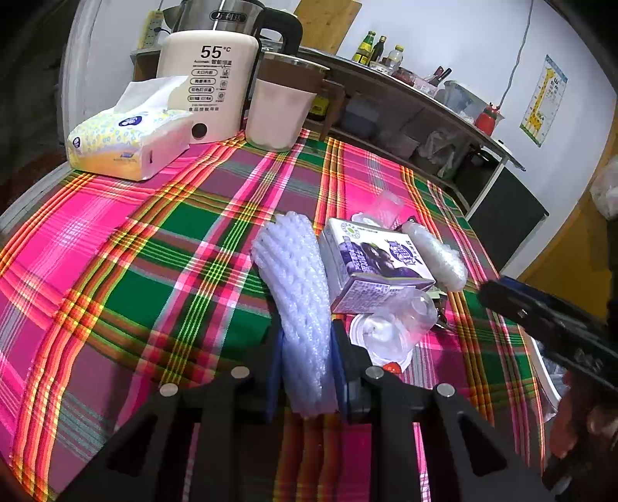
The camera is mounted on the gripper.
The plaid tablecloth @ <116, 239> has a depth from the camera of 5.0 inches.
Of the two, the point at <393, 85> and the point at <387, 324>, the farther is the point at <393, 85>.
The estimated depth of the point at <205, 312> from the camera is 4.7 inches.
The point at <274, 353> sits 3.5 inches from the camera.
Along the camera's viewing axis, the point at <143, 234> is 5.5 inches out.
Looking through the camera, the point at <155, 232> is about 5.7 inches away.
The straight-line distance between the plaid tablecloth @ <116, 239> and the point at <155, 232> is 1.2 inches.
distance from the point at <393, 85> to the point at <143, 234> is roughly 36.3 inches
